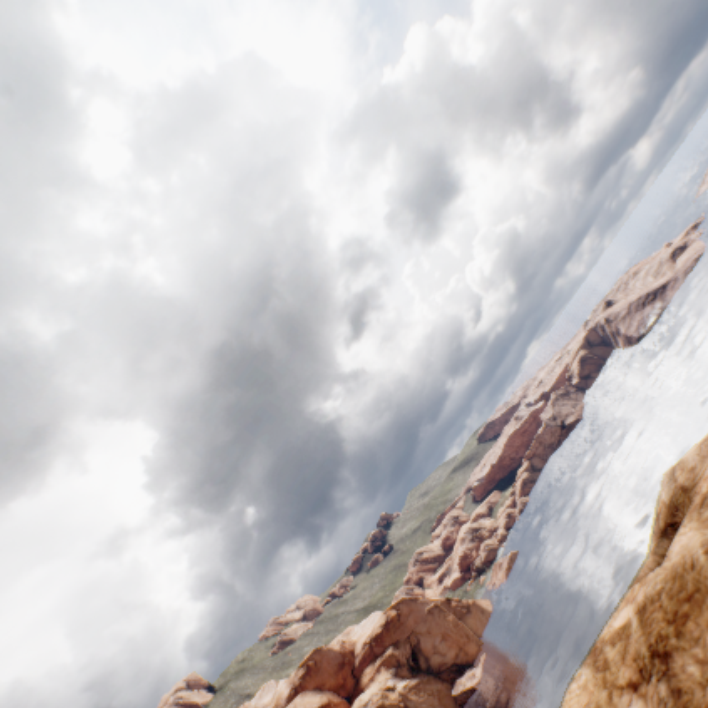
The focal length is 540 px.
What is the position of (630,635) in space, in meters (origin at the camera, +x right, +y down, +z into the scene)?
(2.01, 2.07, 3.52)

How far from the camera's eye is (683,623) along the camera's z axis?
307 cm

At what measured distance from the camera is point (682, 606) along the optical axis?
3.15 m

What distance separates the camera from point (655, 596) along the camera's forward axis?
3.39 m

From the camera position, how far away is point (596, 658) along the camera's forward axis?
12.5 ft

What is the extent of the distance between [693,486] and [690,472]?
14.4 inches

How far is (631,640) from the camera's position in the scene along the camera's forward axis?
11.3 ft

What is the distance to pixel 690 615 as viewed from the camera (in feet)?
10.0

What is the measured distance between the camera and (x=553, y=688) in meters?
62.8

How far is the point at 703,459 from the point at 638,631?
1.65 meters

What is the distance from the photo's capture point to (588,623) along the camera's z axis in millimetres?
65567

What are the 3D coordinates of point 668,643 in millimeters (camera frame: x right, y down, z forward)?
(2026, 1879, 3088)

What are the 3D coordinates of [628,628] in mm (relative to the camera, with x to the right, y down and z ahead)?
(2056, 2074, 3626)

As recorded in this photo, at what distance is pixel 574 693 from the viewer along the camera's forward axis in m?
3.79
